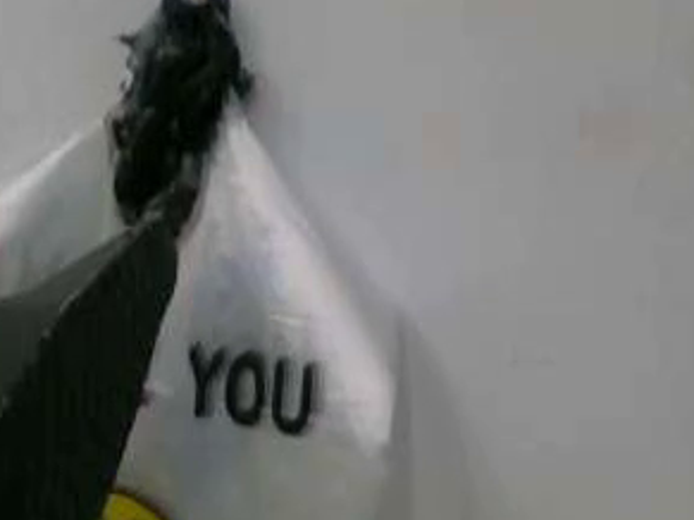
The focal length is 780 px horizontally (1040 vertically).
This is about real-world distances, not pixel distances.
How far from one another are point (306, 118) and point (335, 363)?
0.124 meters

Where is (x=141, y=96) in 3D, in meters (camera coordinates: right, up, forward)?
(-0.121, 0.074, 0.472)

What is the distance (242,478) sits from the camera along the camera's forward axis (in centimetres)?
43.3

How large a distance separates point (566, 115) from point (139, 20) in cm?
27.7

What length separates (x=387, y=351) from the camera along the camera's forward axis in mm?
427

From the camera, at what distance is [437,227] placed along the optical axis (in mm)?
453

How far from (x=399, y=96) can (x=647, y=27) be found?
5.77 inches

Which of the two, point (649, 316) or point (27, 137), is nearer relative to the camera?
point (649, 316)

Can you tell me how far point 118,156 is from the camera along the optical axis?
1.596 ft

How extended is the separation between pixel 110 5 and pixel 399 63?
19.8 cm

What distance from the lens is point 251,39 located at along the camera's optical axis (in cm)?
49.1

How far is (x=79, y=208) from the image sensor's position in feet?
1.617

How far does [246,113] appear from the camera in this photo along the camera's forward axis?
0.489 m

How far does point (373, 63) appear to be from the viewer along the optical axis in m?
0.469

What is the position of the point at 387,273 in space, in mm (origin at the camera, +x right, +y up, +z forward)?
(25, -5, 460)

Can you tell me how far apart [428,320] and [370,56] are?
0.125 m

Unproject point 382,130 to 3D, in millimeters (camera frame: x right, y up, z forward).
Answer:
(23, 59, 465)

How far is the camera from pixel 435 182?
455mm

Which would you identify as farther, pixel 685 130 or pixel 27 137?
pixel 27 137

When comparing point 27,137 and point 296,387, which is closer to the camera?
point 296,387
